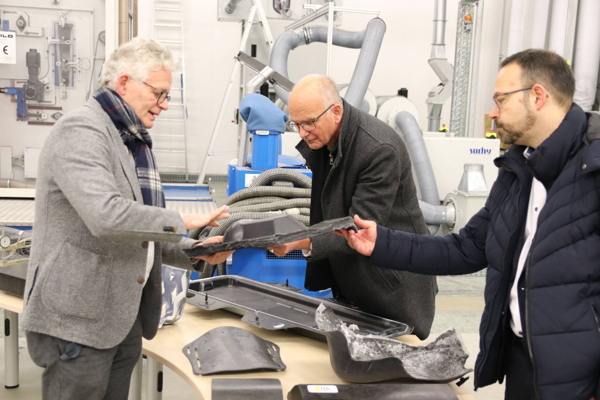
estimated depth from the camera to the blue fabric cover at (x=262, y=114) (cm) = 440.7
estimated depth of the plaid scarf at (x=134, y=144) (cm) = 273.1
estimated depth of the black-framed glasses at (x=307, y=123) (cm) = 312.5
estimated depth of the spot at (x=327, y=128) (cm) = 313.1
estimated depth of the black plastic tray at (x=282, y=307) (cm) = 318.5
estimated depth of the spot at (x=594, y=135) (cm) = 255.9
